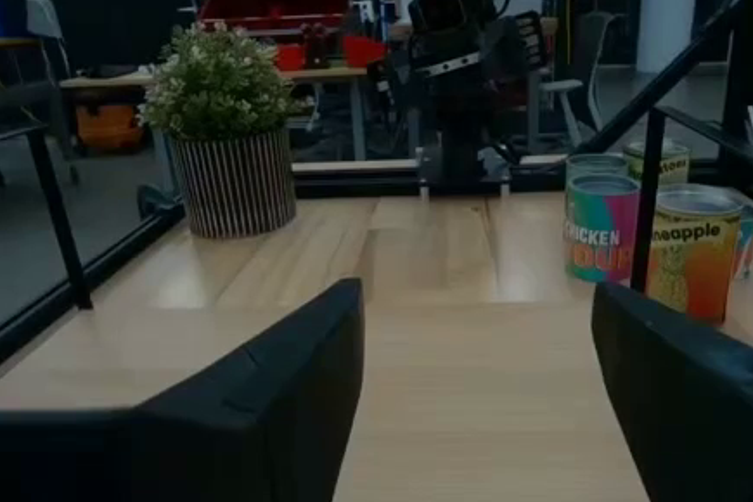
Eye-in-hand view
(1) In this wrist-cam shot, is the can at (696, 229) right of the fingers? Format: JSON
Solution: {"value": true}
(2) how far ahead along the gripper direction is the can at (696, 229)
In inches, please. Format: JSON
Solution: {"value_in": 10.9}
